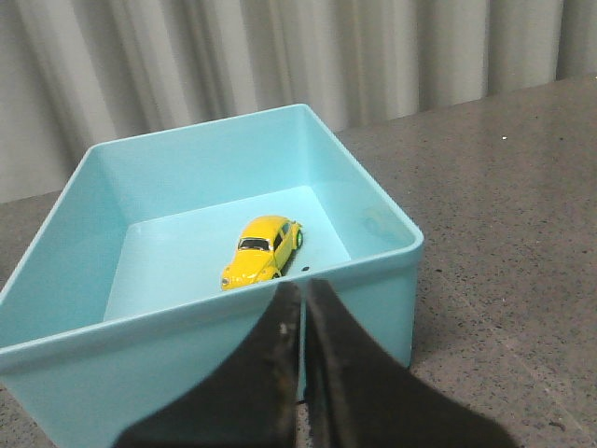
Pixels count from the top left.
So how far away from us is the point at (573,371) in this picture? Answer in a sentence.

It's about 288 mm away.

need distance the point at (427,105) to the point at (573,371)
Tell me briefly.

approx 559 mm

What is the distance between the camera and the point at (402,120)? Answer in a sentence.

I'd say 732 mm.

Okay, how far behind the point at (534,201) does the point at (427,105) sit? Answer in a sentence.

The point at (427,105) sits 304 mm further back.

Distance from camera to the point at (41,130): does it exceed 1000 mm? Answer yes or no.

no

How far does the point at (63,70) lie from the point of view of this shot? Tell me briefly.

Somewhere near 620 mm.

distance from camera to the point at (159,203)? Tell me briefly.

Maybe 524 mm.

